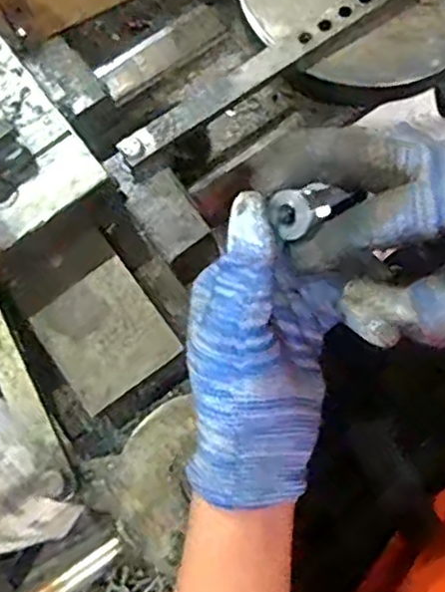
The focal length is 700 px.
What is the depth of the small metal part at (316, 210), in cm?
29.6
